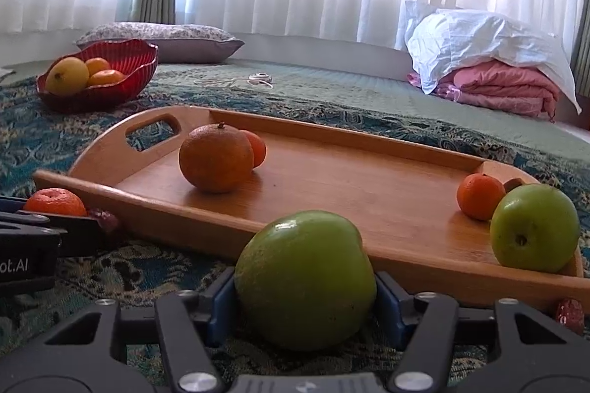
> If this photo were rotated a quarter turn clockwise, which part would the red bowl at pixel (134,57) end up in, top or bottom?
top
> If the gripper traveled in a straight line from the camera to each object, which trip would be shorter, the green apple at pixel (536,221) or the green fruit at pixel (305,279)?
the green fruit
